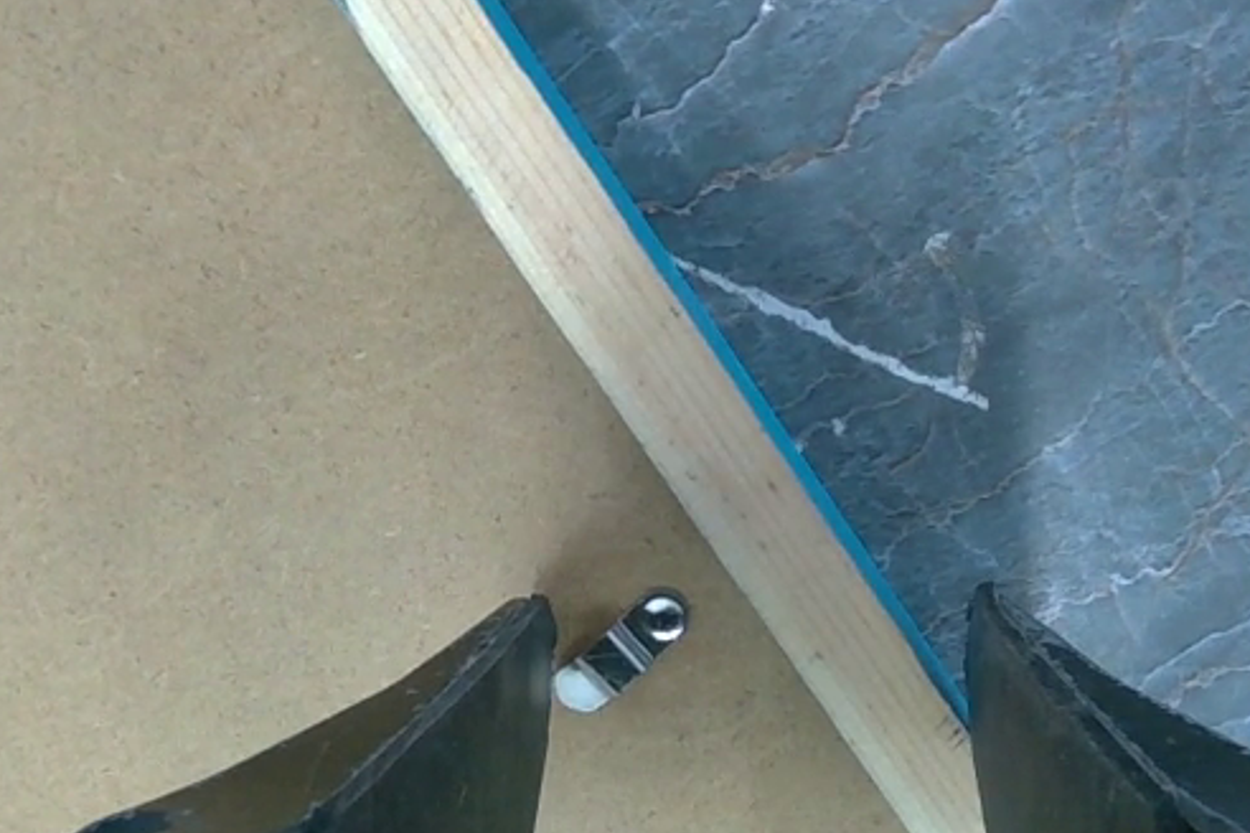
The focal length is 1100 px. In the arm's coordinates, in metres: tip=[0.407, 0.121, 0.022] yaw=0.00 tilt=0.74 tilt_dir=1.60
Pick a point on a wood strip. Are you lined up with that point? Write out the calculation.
Wood strip: at (575, 239)
Going straight down, the gripper lands at: (758, 615)
Error right in the image ~ -0.024 m
Error up in the image ~ 0.051 m
Image right, in the arm's axes = (cos(yaw), sin(yaw)) = (cos(0.00), sin(0.00)) = (1.000, 0.000)
Image up, in the arm's axes = (-sin(yaw), cos(yaw)) = (0.000, 1.000)
Move = error right * image right + error up * image up = -0.024 * (1.000, 0.000) + 0.051 * (0.000, 1.000) = (-0.024, 0.051) m
New position = tip + move = (0.407, 0.121) + (-0.024, 0.051) = (0.383, 0.172) m
Length of the move = sqrt((-0.024)**2 + 0.051**2) = 0.056 m
Lined up (within 0.02 m)? 0.056 >= 0.02, so no
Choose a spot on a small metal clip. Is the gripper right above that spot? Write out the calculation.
Small metal clip: at (644, 633)
Going straight down, the gripper lands at: (758, 615)
Error right in the image ~ -0.016 m
Error up in the image ~ -0.003 m
Image right, in the arm's axes = (cos(yaw), sin(yaw)) = (cos(0.00), sin(0.00)) = (1.000, 0.000)
Image up, in the arm's axes = (-sin(yaw), cos(yaw)) = (0.000, 1.000)
Move = error right * image right + error up * image up = -0.016 * (1.000, 0.000) + (-0.003) * (0.000, 1.000) = (-0.016, -0.003) m
New position = tip + move = (0.407, 0.121) + (-0.016, -0.003) = (0.391, 0.118) m
Length of the move = sqrt((-0.016)**2 + (-0.003)**2) = 0.016 m
Lined up (within 0.02 m)? 0.016 < 0.02, so yes
